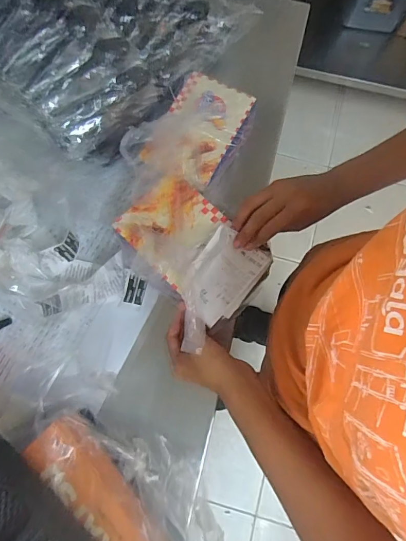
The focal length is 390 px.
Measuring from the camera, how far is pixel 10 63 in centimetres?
49.3

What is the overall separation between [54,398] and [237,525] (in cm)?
93.4

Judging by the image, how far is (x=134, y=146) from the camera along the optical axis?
49.0cm

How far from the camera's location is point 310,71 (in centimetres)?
129.1

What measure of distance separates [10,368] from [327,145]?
4.811 ft

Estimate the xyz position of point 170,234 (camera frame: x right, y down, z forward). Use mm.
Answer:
(-40, -46, 476)

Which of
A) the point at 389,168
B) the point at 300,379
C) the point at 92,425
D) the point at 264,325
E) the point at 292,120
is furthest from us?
the point at 292,120

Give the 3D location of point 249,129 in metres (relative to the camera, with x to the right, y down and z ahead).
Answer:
(0.071, -0.216, 0.581)

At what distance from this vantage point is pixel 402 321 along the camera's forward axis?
243 millimetres

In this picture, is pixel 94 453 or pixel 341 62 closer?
pixel 94 453

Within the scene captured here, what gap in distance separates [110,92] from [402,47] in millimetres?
1333

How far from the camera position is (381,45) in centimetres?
136.0

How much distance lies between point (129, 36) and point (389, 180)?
0.424 metres

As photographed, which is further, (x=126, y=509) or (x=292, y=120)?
(x=292, y=120)

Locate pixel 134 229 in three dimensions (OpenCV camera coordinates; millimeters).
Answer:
(-84, -51, 477)

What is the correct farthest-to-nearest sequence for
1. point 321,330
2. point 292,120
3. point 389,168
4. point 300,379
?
point 292,120, point 389,168, point 300,379, point 321,330

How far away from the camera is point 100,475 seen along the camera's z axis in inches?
18.09

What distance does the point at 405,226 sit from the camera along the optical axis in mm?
255

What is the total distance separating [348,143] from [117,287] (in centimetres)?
138.8

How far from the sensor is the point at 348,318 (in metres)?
0.320

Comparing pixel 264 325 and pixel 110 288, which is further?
pixel 264 325

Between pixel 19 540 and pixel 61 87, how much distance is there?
0.520 m

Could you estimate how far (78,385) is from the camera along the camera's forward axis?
53.0cm
